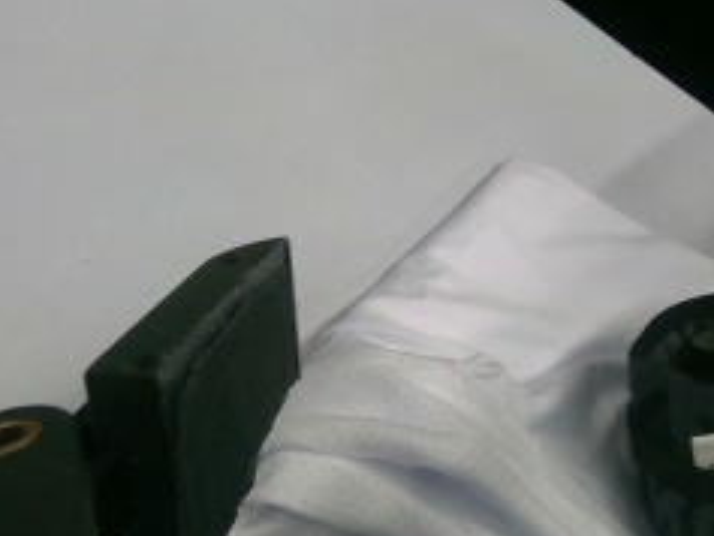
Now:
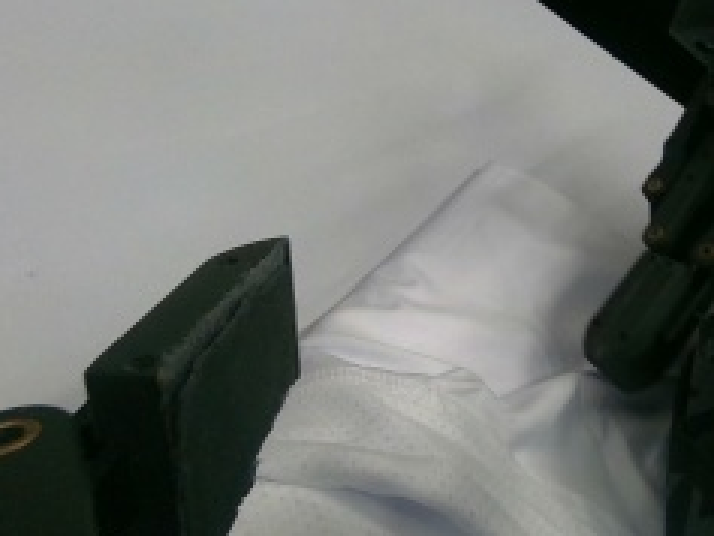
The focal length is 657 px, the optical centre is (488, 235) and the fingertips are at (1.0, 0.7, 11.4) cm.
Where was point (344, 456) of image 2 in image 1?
[376, 430]
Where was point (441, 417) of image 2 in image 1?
[464, 397]
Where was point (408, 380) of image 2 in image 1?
[433, 363]
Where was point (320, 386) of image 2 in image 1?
[353, 367]
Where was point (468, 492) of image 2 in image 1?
[490, 465]
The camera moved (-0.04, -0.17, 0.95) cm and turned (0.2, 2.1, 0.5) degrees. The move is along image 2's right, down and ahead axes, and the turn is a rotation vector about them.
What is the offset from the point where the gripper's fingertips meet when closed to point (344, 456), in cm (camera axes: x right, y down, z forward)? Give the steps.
Same point in image 1: (376, 430)
Lens distortion: small
Corrected for the turn = (376, 430) rotated by (-0.2, -2.1, -0.5) degrees = (353, 435)
Shift in y = 435 - 456 = -21 px
Pixels from centre = 435 - 235 = 200 px
Depth = (focal length * move down - pixels from centre * move ahead) / shift = (657 * (-0.17) - 200 * 0.95) / (-21) = (-111.69 - 190) / (-21) = -301.69 / (-21) = 14.4 cm
Right of the camera = (x - centre x) * depth / focal length = (344 - 488) * 14.4 / 657 = -3.2 cm
Down from the camera = (y - centre y) * depth / focal length = (456 - 235) * 14.4 / 657 = 4.8 cm
Offset = (right, down, depth) - fingertips = (-3.2, 4.8, 14.4) - (1.0, 0.7, 11.4) = (-4.2, 4.1, 3.0) cm
Between the fingers? no
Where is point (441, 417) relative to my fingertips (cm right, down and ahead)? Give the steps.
Same point in image 1: (464, 397)
Lens distortion: small
Corrected for the turn = (464, 397) rotated by (-0.2, -2.1, -0.5) degrees = (441, 400)
Shift in y = 400 - 417 = -17 px
Pixels from centre = 400 - 235 = 165 px
Depth = (focal length * move down - pixels from centre * move ahead) / shift = (657 * (-0.17) - 165 * 0.95) / (-17) = (-111.69 - 156.75) / (-17) = -268.44 / (-17) = 15.8 cm
Right of the camera = (x - centre x) * depth / focal length = (441 - 488) * 15.8 / 657 = -1.1 cm
Down from the camera = (y - centre y) * depth / focal length = (417 - 235) * 15.8 / 657 = 4.4 cm
Offset = (right, down, depth) - fingertips = (-1.1, 4.4, 15.8) - (1.0, 0.7, 11.4) = (-2.1, 3.7, 4.4) cm
Between the fingers? no
